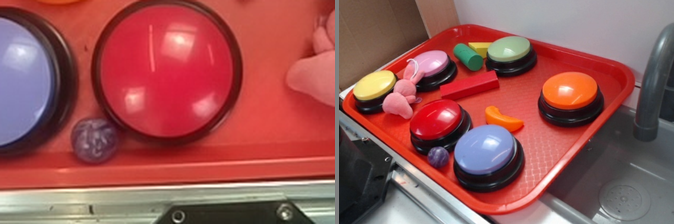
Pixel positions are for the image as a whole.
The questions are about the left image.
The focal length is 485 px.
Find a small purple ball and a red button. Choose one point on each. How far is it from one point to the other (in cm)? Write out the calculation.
Small purple ball: at (94, 140), depth ~ 27.6 cm
Red button: at (168, 66), depth ~ 25.9 cm
Gap in the image plane ~ 6.0 cm
Depth gap = 27.6 - 25.9 = 1.7 cm
Straight-line distance = sqrt(gap in the image plane**2 + depth gap**2) = sqrt(6.0**2 + 1.7**2) = 6.2 cm
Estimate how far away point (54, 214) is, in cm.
28.5
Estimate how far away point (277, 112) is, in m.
0.290
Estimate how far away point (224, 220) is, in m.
0.274
